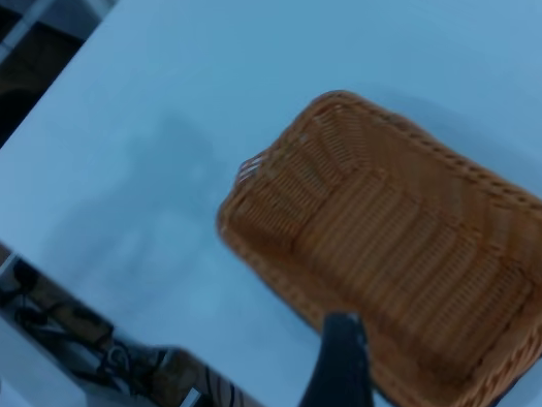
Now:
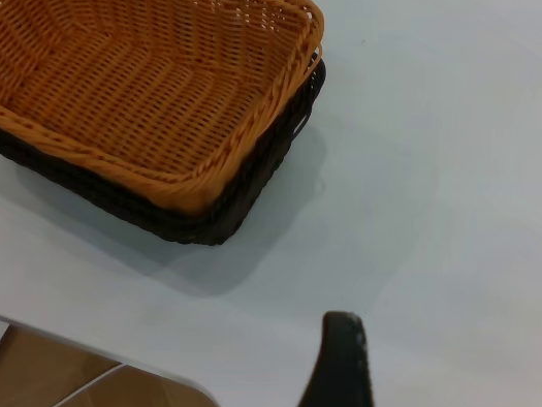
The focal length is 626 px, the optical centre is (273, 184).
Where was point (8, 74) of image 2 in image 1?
[297, 215]
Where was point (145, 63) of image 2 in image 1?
[412, 215]
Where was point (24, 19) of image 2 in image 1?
[312, 168]
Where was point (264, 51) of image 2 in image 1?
[531, 246]
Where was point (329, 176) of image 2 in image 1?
out of view
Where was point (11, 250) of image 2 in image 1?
[292, 370]
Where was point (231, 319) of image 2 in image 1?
out of view
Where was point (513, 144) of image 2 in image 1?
out of view
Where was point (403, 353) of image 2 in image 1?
out of view
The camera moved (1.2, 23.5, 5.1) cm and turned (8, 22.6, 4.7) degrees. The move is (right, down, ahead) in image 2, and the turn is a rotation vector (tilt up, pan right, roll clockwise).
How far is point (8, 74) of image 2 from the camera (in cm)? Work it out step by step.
Same point in image 1: (297, 215)
Lens distortion: small
Without the rotation = (297, 215) rotated by (-8, -22.6, -4.7) degrees = (45, 318)
Disparity in y = 318 - 74 = 244 px
Pixels from centre = 318 - 184 = 134 px
Depth = (focal length * move down - pixels from centre * move ahead) / disparity = (626 * 23.5 - 134 * 5.1) / 244 = (14711 - 683.4) / 244 = 14027.6 / 244 = 57.5 cm
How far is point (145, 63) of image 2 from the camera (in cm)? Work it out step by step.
Same point in image 1: (412, 215)
Lens distortion: small
Without the rotation = (412, 215) rotated by (-8, -22.6, -4.7) degrees = (168, 303)
Disparity in y = 303 - 63 = 240 px
Pixels from centre = 303 - 184 = 119 px
Depth = (focal length * move down - pixels from centre * move ahead) / disparity = (626 * 23.5 - 119 * 5.1) / 240 = (14711 - 606.9) / 240 = 14104.1 / 240 = 58.8 cm
